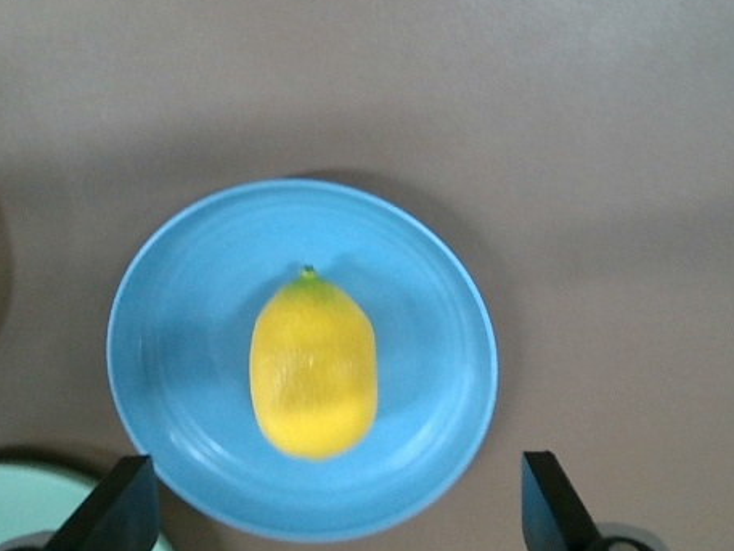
Locate the yellow lemon and estimate the distance from the camera (m). (315, 365), 0.28 m
